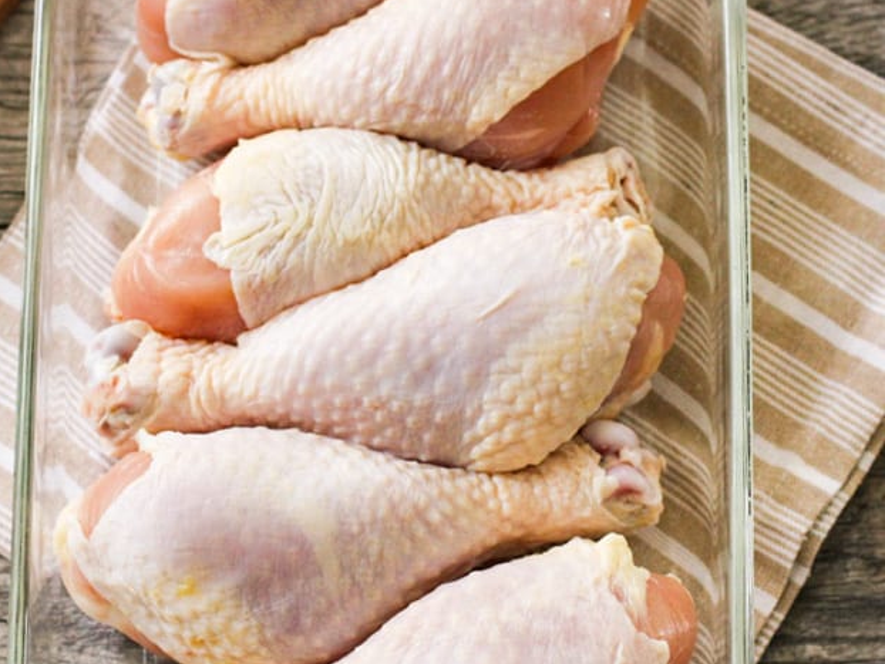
How long is the raw chicken drumstick at (316, 536) in actual size in centimeters? Number only.
14.2

Estimate the raw chicken drumstick at (316, 536)'s real width, not how big it looks in the image. Give it in centimeters. Number only.
5.3

